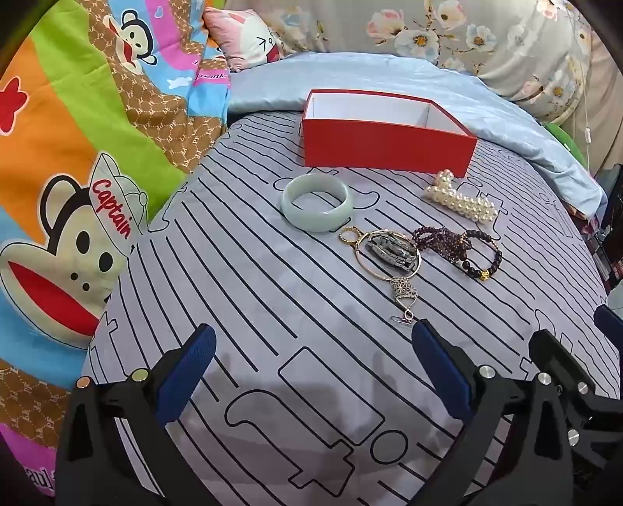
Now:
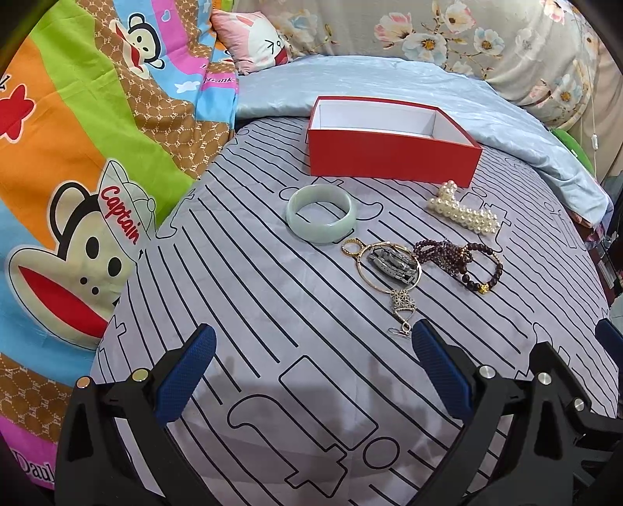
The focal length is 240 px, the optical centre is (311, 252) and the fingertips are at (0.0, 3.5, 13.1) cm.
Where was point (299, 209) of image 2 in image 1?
[294, 199]
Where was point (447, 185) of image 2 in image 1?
[443, 173]
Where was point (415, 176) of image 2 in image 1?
[411, 167]
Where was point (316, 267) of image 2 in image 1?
[313, 256]
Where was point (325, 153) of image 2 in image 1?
[319, 143]
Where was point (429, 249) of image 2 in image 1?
[428, 236]
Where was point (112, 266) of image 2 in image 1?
[103, 261]
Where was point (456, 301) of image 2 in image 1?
[458, 288]
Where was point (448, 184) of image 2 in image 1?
[444, 173]
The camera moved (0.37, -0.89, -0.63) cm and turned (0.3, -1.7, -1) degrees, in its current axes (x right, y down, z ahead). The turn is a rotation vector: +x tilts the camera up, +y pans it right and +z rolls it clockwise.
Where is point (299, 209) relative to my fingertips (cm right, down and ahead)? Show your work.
Match in image 1: (294, 199)
Lens distortion: small
With the camera's turn undone = (294, 199) rotated by (-0.3, 1.7, 1) degrees = (302, 200)
Disparity in y = 200 - 209 = -9 px, too small to triangulate
Depth ~ 25.9 cm
Right of the camera = (x - centre x) * depth / focal length = (299 - 311) * 25.9 / 240 = -1.3 cm
Down from the camera = (y - centre y) * depth / focal length = (209 - 252) * 25.9 / 240 = -4.6 cm
Offset = (right, down, depth) - fingertips = (-1.3, -4.6, 25.9) - (0.0, 3.5, 13.1) = (-1.3, -8.1, 12.8) cm
Is that point where the fingertips would close? no
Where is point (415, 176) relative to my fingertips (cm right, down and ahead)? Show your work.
Match in image 1: (411, 167)
Lens distortion: too large to triangulate
Depth ~ 28.6 cm
Right of the camera ~ 13.8 cm
Down from the camera ~ -10.1 cm
Offset = (right, down, depth) - fingertips = (13.8, -10.1, 28.6) - (0.0, 3.5, 13.1) = (13.8, -13.6, 15.5) cm
Is that point where the fingertips would close? no
